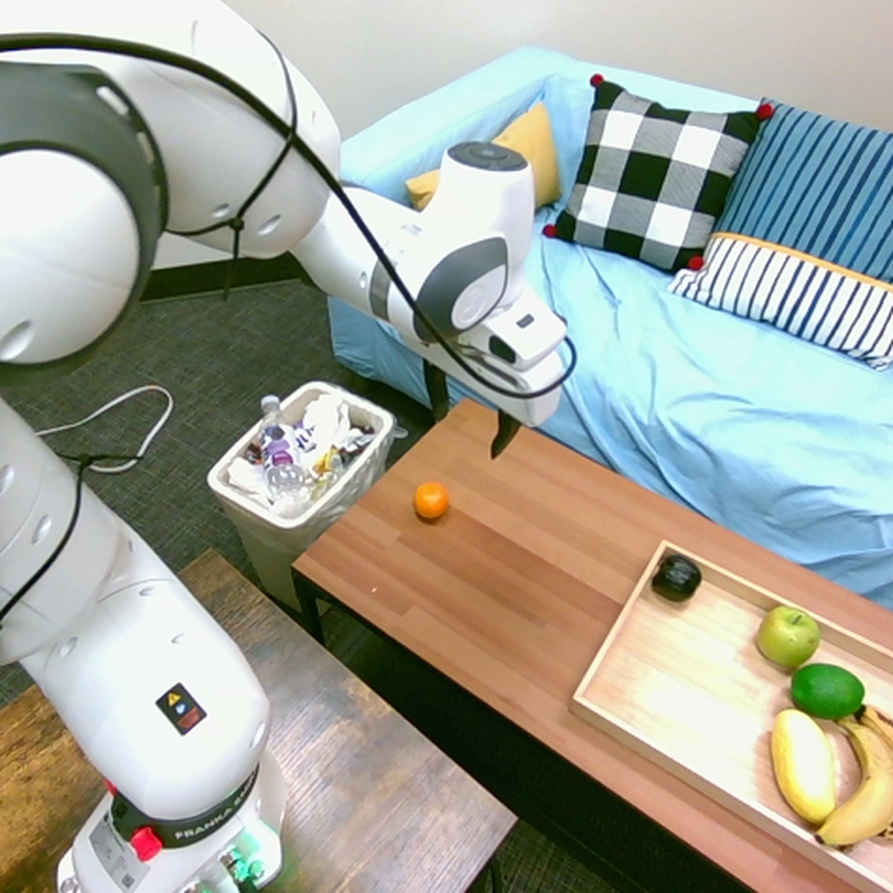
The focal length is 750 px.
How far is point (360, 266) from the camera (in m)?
0.618
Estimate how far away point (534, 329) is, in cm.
69.9
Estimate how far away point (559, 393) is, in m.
0.747
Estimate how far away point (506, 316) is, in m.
0.701
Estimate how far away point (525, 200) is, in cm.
63.1
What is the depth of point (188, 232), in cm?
41.6
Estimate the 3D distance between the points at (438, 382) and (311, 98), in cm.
48.4
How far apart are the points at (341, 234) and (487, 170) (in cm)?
13.1
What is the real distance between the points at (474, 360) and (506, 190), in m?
0.201
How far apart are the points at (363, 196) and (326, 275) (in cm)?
7.4
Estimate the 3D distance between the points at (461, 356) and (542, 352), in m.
0.110
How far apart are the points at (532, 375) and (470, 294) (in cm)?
13.2
